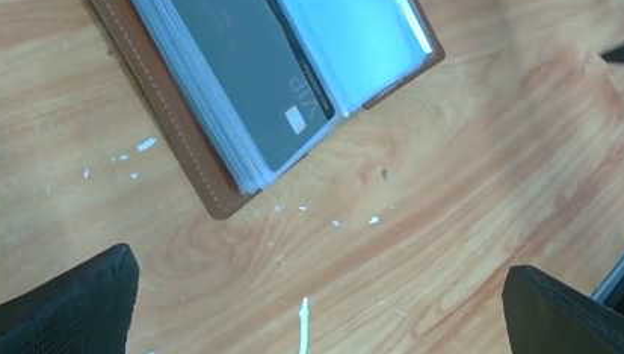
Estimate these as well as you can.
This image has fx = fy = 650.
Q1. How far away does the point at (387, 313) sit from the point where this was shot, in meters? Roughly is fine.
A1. 0.32 meters.

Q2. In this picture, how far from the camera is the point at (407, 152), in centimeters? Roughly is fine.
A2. 35 centimeters.

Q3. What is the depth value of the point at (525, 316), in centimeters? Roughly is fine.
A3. 13 centimeters.

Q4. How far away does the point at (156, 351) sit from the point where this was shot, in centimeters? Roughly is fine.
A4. 24 centimeters.

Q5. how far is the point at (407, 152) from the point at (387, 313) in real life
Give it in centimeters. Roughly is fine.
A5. 9 centimeters.

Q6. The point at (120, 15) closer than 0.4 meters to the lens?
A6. Yes.

